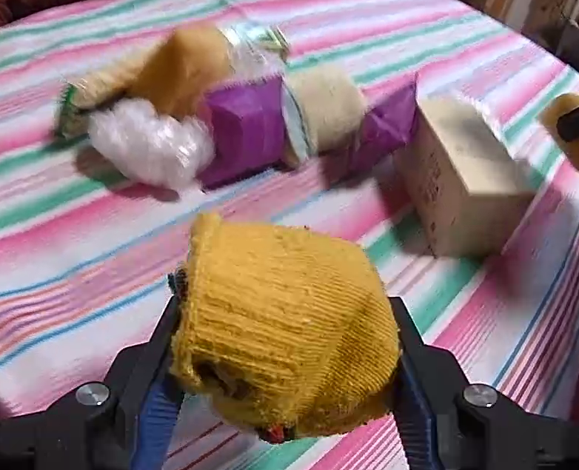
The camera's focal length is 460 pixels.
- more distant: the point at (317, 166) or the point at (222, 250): The point at (317, 166).
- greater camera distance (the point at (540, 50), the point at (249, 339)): The point at (540, 50).
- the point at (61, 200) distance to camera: 23.4 cm.
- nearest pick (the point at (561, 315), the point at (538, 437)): The point at (538, 437).
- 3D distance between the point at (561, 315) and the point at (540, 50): 54.8 cm.
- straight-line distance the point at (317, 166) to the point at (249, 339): 22.3 cm.
